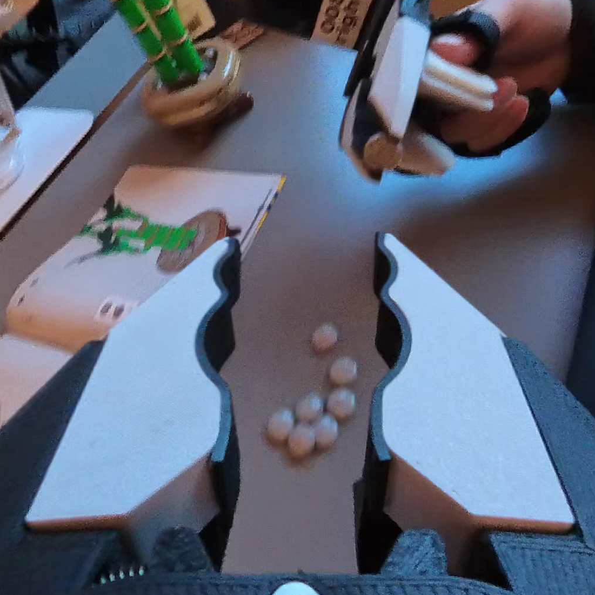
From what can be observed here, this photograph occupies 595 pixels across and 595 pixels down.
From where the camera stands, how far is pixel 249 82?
1.593 ft

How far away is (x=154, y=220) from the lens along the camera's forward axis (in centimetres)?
41.2

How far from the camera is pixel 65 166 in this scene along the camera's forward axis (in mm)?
517

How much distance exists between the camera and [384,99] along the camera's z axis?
0.617 feet

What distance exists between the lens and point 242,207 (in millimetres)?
386

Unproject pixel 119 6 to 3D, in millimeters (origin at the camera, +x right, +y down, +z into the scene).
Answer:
(-140, -230, 369)

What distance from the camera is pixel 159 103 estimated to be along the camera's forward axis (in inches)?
16.23

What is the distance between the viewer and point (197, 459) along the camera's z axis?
0.235ft

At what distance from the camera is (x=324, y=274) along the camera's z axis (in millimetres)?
324

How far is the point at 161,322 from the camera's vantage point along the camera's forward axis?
9.9 centimetres
